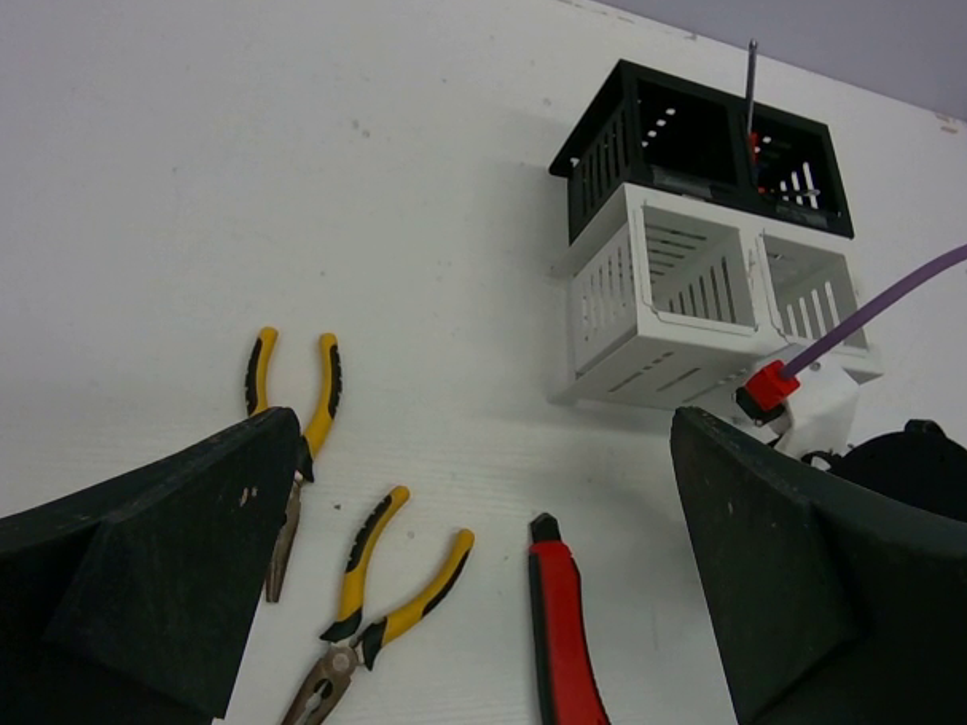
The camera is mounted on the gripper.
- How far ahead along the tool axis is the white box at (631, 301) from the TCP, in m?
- 0.170 m
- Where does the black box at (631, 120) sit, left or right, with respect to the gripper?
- right
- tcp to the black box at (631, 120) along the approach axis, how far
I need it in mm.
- 299 mm
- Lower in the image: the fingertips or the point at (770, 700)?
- the point at (770, 700)
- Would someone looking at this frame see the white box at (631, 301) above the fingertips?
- yes
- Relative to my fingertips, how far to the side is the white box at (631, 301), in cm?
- right: 7.8 cm
